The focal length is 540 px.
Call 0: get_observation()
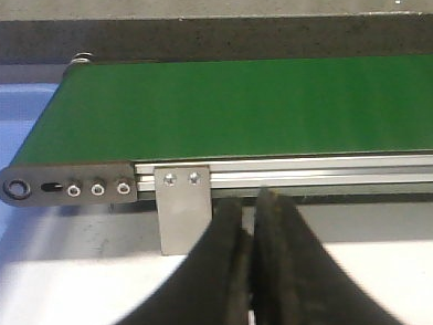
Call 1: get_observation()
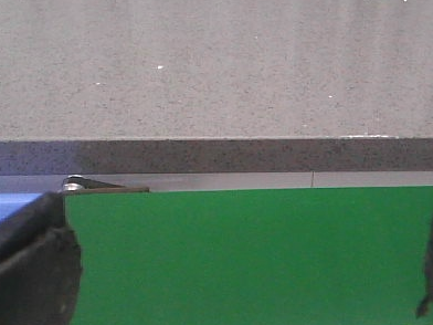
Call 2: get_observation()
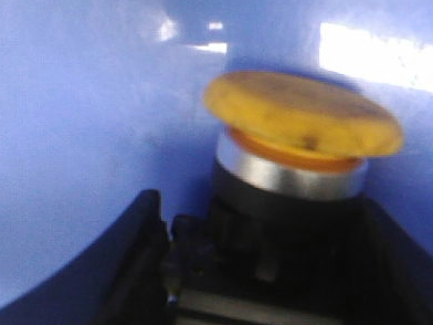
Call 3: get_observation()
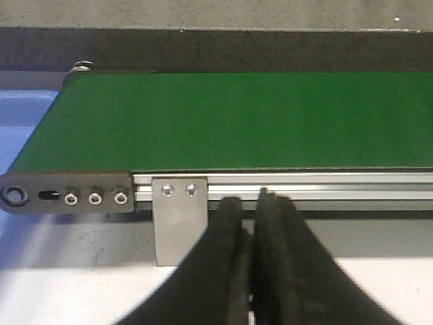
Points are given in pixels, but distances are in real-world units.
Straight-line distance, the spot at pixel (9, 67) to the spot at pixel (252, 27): 9.0 in.
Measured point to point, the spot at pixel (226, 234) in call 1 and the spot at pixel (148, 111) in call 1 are 7.0 in apart.
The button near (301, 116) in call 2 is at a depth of 4.0 in.
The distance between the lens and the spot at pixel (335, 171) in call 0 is 13.1 in.
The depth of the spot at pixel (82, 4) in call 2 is 5.0 in.
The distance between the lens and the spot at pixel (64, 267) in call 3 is 14.5 in.
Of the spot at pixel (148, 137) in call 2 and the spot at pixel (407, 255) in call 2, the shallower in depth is the spot at pixel (407, 255) in call 2.
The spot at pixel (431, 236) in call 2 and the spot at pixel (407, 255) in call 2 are 1.9 in apart.
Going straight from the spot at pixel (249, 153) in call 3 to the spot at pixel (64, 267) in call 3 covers 5.5 in.
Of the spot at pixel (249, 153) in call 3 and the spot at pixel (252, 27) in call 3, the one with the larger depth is the spot at pixel (252, 27) in call 3.
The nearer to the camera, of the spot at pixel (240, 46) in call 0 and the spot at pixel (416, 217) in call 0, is the spot at pixel (416, 217) in call 0.
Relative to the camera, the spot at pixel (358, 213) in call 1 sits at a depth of 17.9 in.
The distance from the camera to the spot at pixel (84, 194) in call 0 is 13.2 in.
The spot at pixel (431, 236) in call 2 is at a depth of 5.4 in.
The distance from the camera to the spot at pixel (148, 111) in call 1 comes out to 21.9 in.
